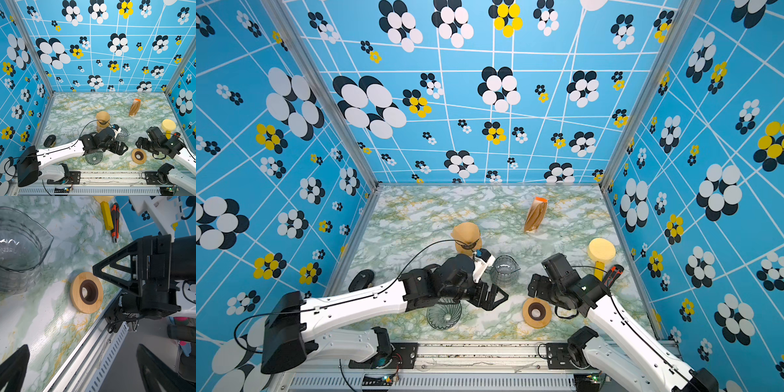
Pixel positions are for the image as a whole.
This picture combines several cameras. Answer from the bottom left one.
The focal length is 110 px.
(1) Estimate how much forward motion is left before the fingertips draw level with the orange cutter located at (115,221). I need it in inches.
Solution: 16 in
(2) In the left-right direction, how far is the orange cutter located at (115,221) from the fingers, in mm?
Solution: 128 mm right
